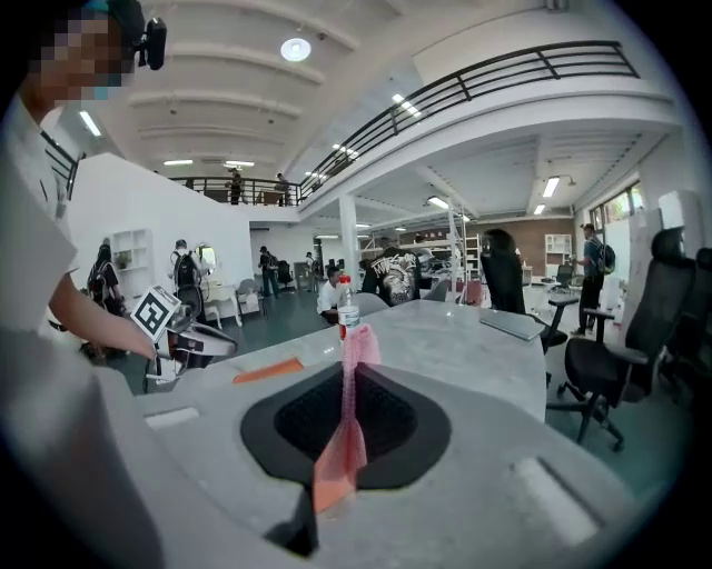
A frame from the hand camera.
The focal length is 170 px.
What is the distance between the camera and the spot at (306,161)?
4.31 m
Please tell me the depth of the spot at (270,392) as seen from the camera.
0.06 m
At what distance from the camera does the spot at (471,283) appear?
2.35 m
How far away from the viewer does the spot at (236,318) sit?
2.61 m
Has the spot at (396,412) got more than 0.2 m of space between it and the camera? Return a boolean.
false
